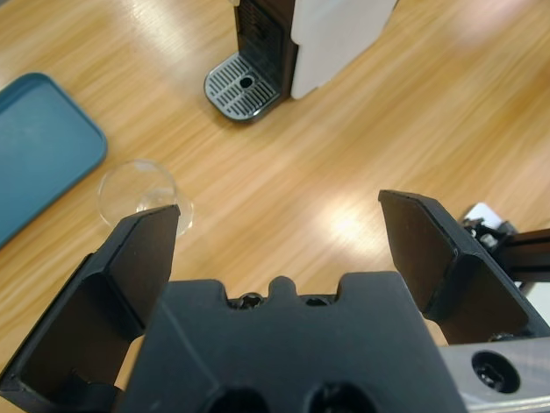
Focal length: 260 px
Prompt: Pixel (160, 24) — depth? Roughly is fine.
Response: 386 mm

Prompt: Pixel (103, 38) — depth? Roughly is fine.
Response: 375 mm

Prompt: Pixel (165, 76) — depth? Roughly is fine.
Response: 367 mm

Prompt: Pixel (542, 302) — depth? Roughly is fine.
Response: 323 mm

